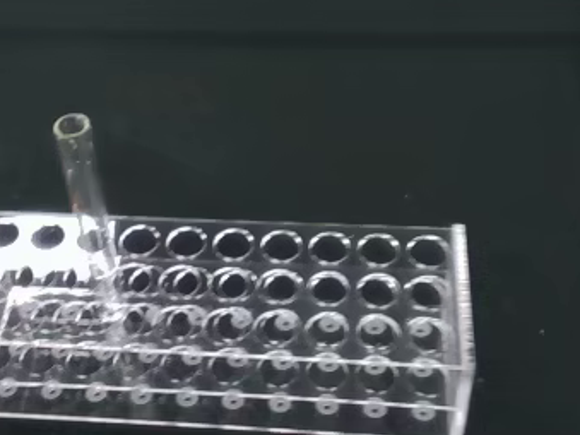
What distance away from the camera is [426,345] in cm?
52.6

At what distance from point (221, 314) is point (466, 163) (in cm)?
20.0

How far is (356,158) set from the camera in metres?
0.649

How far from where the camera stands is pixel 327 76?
69.8 cm

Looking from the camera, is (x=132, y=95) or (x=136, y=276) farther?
(x=132, y=95)

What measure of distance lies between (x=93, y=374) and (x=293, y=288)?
0.114 metres

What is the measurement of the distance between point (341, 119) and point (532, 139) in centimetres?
11.8

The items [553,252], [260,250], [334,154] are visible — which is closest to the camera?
[260,250]

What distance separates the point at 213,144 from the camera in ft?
2.161

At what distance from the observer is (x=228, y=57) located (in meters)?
0.713

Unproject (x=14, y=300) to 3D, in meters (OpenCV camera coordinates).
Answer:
(-0.144, 0.044, 0.542)

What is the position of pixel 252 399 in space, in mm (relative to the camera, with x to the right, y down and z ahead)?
(-19, 92, 535)

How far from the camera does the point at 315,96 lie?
0.686m

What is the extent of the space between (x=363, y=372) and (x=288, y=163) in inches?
6.21

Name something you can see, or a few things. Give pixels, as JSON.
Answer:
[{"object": "single glass test tube", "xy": [82, 189]}, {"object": "clear plastic rack", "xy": [207, 321]}]

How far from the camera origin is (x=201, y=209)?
24.53 inches

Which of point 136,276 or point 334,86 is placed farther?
point 334,86

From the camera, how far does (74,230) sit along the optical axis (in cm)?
53.0
